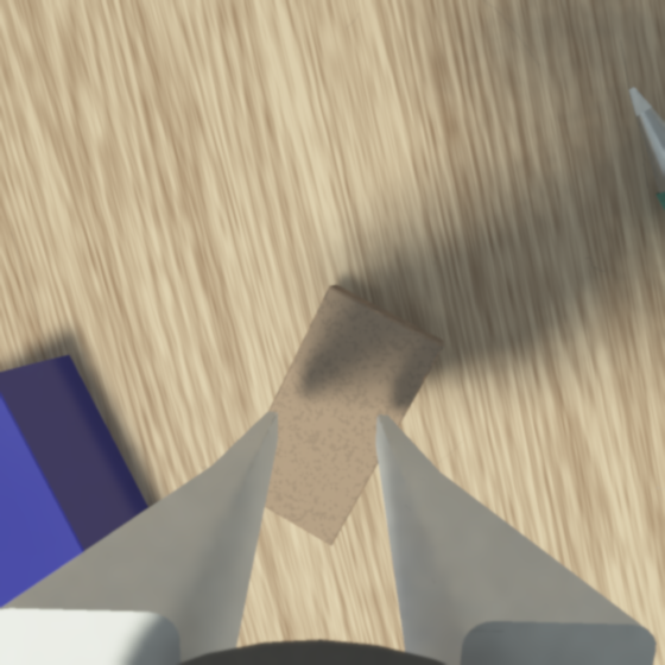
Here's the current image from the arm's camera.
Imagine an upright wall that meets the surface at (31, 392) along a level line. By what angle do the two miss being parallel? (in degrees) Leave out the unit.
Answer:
0
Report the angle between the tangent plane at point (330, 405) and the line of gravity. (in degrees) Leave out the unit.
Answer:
90
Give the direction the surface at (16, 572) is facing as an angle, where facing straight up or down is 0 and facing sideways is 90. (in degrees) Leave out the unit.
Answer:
0
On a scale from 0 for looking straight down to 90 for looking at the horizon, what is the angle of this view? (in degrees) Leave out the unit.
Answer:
14
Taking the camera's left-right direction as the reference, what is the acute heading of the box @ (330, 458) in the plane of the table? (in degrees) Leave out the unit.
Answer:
63
